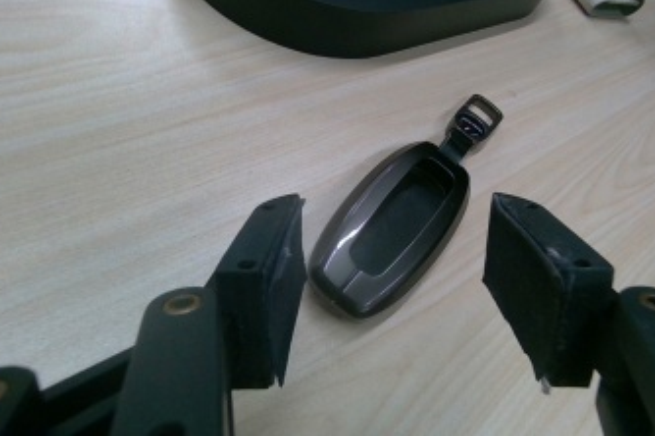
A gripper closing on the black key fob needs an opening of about 4.1 cm.
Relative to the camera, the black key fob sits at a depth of 16.1 cm.
